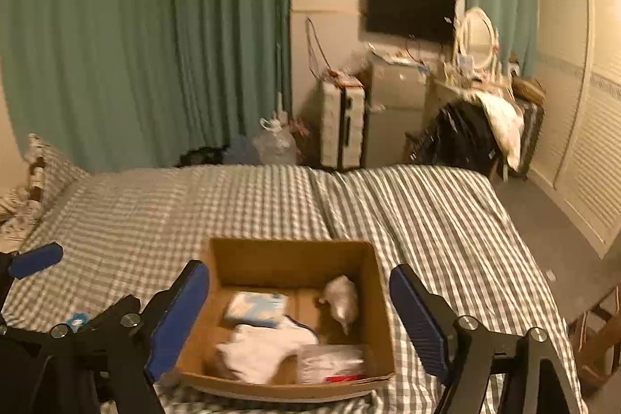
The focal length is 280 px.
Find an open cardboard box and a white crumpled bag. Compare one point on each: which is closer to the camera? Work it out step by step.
Open cardboard box: pixel (378, 293), depth ≈ 29.1 cm
White crumpled bag: pixel (343, 300), depth ≈ 33.9 cm
Comparison: 29.1 < 33.9
Closer to the camera: open cardboard box
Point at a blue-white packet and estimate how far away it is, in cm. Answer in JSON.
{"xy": [258, 309], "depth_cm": 32.9}
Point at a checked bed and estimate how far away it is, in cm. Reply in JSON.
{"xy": [256, 204], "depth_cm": 54.8}
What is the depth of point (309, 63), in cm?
191.9
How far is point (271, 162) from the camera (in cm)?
162.4
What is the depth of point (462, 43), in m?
1.642
